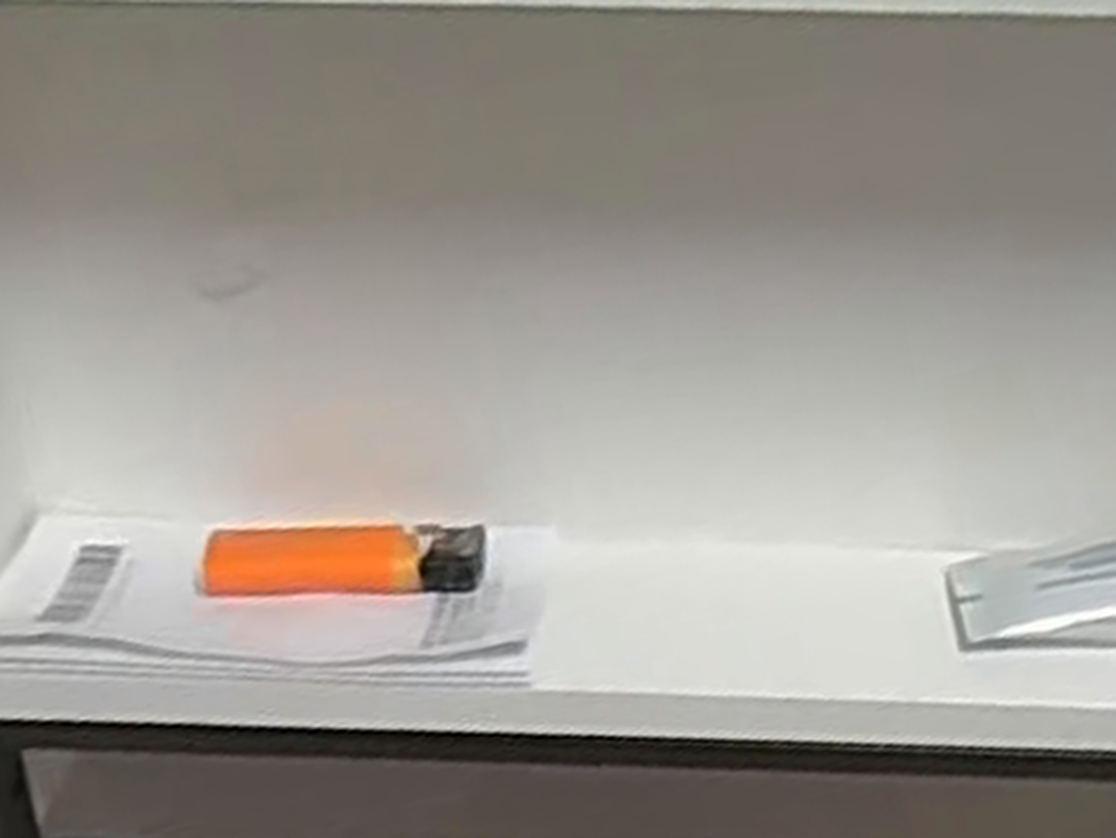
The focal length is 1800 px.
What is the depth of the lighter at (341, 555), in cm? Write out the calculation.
Edges: (198, 562), (486, 559)
Real span ≈ 8.4 cm
Span in the image = sqrt((486 - 198)^2 + (562 - 559)^2) = 288 px
Depth = focal length * real span / span in the image = 1800 * 8.4 / 288 = 52.5 cm
